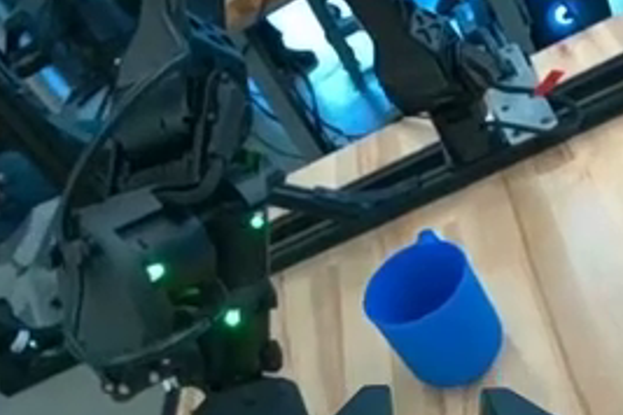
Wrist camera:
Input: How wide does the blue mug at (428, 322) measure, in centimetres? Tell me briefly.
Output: Edge to edge, the blue mug at (428, 322) spans 8.0 centimetres.
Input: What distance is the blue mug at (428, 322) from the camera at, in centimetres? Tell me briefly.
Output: The depth of the blue mug at (428, 322) is 53.5 centimetres.
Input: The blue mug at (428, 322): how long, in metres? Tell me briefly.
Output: At full length, the blue mug at (428, 322) measures close to 0.115 metres.
